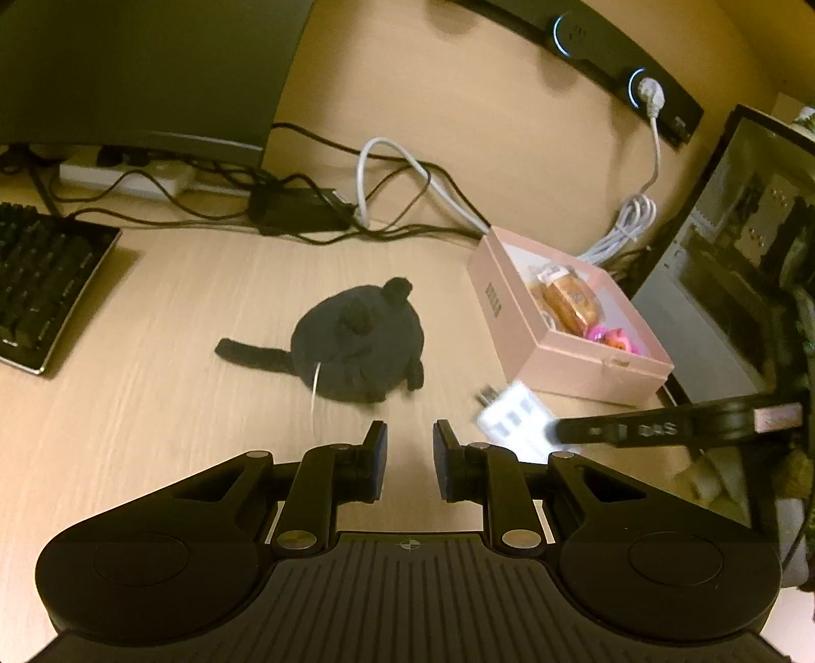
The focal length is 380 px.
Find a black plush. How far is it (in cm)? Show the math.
Location: (363, 334)
Endpoints: (310, 309), (341, 400)
Size in pixels = sqrt((341 - 310)**2 + (400 - 309)**2) = 96 px
True size ~ 5.8 cm
Depth = focal length * true size / size in pixels = 380 * 5.8 / 96 = 23.0 cm
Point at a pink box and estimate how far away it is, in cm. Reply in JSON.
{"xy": [550, 360], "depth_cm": 31.4}
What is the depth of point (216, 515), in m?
0.062
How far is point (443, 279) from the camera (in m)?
0.429
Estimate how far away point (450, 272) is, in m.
0.449
